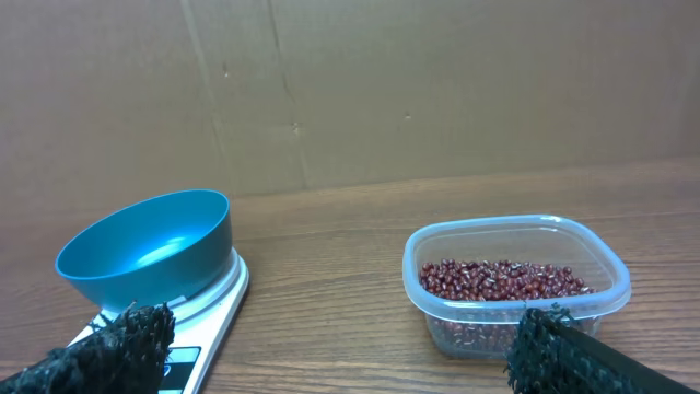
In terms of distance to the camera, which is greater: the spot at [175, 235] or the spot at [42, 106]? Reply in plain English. The spot at [42, 106] is deeper.
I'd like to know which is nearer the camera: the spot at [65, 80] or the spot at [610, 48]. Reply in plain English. The spot at [610, 48] sits closer.
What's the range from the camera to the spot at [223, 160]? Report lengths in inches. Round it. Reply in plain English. It's roughly 26 inches from the lens.
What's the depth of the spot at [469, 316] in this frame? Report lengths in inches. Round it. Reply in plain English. The camera is 10 inches from the spot at [469, 316].
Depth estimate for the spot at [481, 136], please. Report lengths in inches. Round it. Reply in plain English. Roughly 23 inches.
